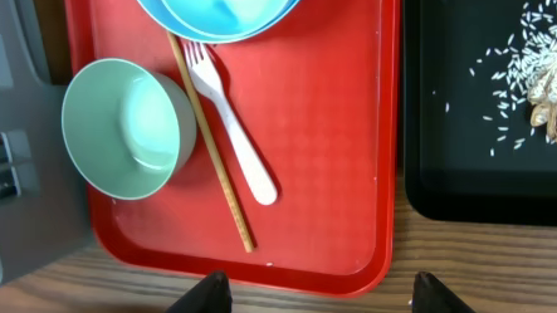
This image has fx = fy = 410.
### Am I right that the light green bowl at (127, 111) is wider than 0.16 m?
No.

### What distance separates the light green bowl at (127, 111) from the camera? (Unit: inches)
Close to 15.0 in.

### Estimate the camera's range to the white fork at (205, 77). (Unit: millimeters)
It's about 350 mm away.

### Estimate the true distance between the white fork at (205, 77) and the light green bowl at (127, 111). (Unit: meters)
Close to 0.092 m.

